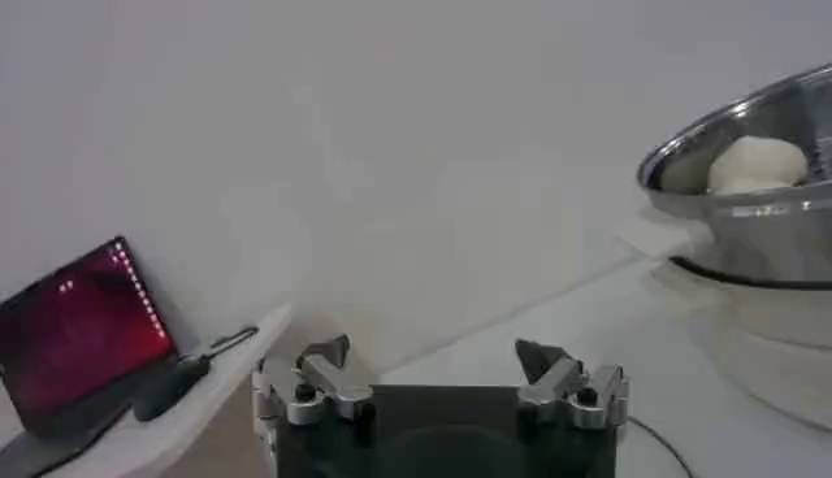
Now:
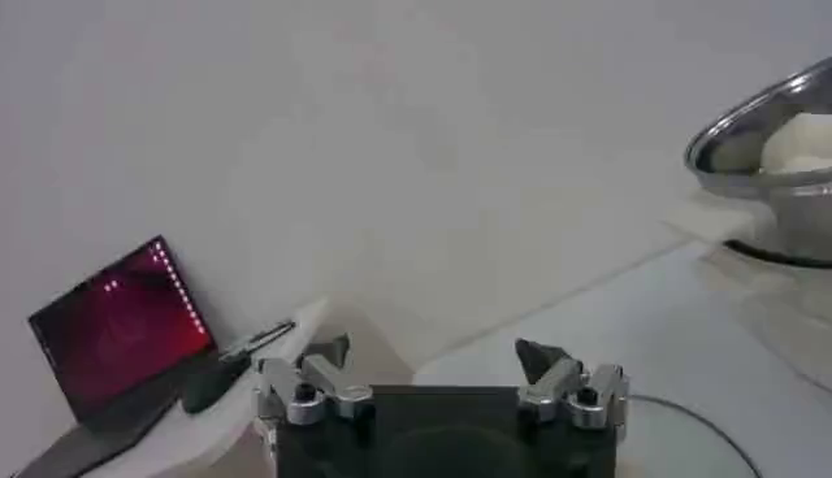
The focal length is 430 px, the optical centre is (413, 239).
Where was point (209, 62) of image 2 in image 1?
[177, 62]
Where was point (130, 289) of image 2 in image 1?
[87, 289]
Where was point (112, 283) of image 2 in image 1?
[68, 283]
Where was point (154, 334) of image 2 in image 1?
[111, 337]
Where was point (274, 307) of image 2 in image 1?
[239, 310]
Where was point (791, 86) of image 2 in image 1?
[734, 111]
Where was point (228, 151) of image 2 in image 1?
[194, 152]
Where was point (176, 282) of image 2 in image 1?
[136, 284]
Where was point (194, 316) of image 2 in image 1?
[154, 319]
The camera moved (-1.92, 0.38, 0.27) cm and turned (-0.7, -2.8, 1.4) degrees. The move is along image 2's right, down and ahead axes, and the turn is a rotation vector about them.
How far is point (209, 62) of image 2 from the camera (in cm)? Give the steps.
In image 1: (177, 62)
Lens distortion: small
With the camera's turn undone = (177, 62) rotated by (0.7, 2.8, -1.4) degrees = (198, 66)
Shift in x = 198 - 209 = -11 px
Pixels from centre = 198 - 413 = -215 px
Depth = (focal length * move right - pixels from centre * move ahead) / shift = (430 * (-1.92) - (-215) * 0.27) / (-11) = (-825.6 - (-58.05)) / (-11) = -767.55 / (-11) = 69.8 cm
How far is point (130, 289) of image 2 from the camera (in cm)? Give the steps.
In image 1: (87, 289)
Lens distortion: small
With the camera's turn undone = (87, 289) rotated by (0.7, 2.8, -1.4) degrees = (121, 289)
Shift in x = 121 - 130 = -9 px, too small to triangulate
Estimated depth ~ 80.5 cm
